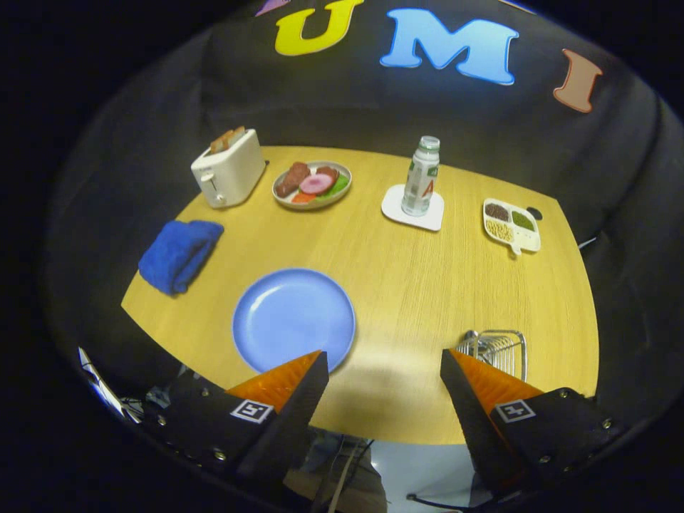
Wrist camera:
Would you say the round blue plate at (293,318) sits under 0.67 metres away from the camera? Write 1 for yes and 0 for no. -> 1
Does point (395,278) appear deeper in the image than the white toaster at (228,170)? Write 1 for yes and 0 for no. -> 0
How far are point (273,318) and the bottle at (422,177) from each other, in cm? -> Straight line: 38.3 centimetres.
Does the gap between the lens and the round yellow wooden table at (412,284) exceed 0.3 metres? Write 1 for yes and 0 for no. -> 1
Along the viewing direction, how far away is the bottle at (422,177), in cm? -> Depth: 38.8 centimetres.
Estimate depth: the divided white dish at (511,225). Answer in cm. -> I'd estimate 43.4 centimetres.
